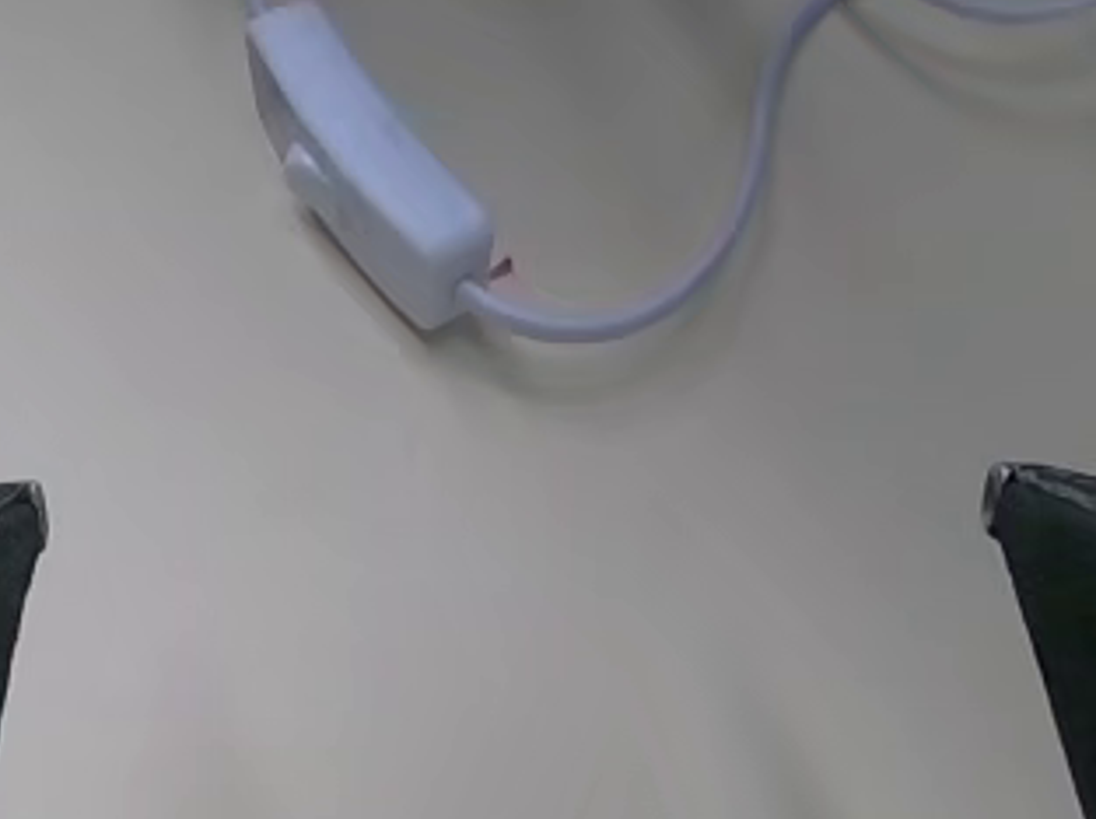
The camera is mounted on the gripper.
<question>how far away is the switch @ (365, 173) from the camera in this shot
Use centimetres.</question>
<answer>21.6 centimetres.</answer>
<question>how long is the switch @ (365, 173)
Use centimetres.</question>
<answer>5.6 centimetres.</answer>
